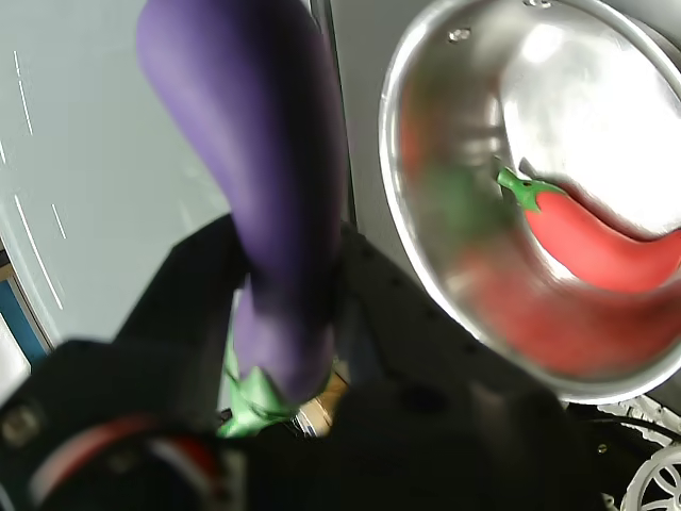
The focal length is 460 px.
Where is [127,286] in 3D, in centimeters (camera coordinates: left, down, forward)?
(21.3, 3.0, 44.5)

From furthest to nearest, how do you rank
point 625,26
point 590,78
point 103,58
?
point 103,58 → point 590,78 → point 625,26

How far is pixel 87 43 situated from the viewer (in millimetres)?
325

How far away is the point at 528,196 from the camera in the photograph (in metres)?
0.272

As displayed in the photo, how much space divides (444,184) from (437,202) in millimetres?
13

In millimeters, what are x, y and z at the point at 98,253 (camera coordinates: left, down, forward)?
(233, -5, 416)

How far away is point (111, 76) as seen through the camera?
0.351 m

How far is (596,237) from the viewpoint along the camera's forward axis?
0.238 m

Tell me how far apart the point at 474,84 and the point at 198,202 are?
0.293m

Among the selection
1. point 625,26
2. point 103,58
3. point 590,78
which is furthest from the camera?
point 103,58

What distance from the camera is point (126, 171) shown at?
0.398 metres

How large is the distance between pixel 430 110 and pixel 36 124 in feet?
1.115

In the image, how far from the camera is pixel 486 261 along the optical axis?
296 millimetres

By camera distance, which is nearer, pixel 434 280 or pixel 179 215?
pixel 434 280

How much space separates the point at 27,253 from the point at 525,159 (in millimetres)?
458

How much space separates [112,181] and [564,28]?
1.304ft

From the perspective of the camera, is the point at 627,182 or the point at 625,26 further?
the point at 627,182

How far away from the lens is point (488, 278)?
29.1 centimetres

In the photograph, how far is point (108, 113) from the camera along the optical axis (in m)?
0.366

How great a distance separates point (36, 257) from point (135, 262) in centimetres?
11.2

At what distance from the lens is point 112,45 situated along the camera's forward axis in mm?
339

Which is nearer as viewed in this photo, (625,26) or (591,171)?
(625,26)

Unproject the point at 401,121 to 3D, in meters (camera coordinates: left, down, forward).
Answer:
(-0.043, -0.082, 0.266)
